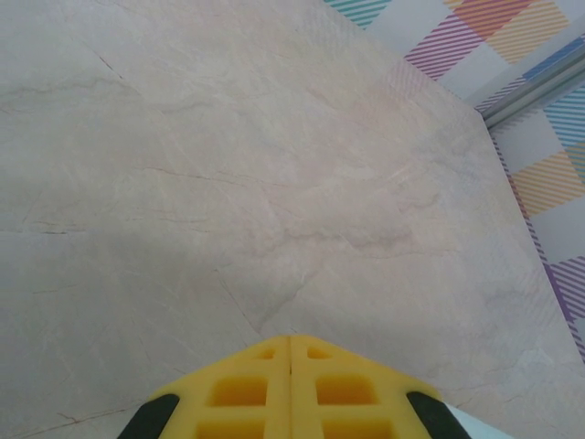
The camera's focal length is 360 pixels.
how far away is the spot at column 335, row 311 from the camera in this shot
Roughly 24 centimetres
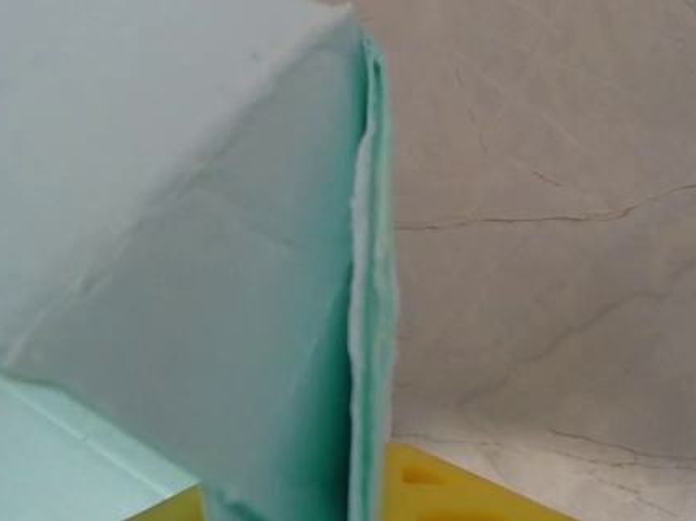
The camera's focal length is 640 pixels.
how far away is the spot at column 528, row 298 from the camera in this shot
Roughly 15 centimetres
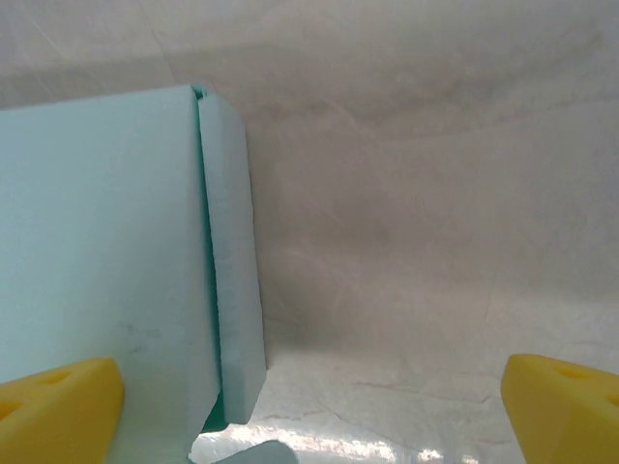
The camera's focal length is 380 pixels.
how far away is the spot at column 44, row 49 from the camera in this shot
Roughly 16 centimetres
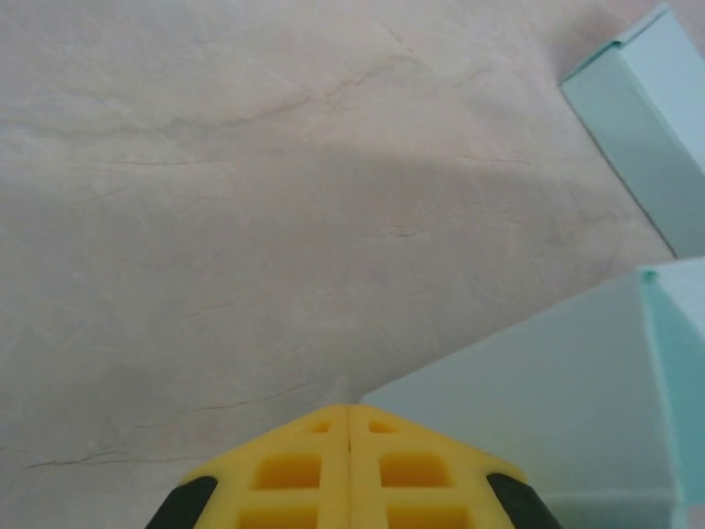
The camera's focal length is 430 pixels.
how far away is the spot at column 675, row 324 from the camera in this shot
Roughly 8 centimetres
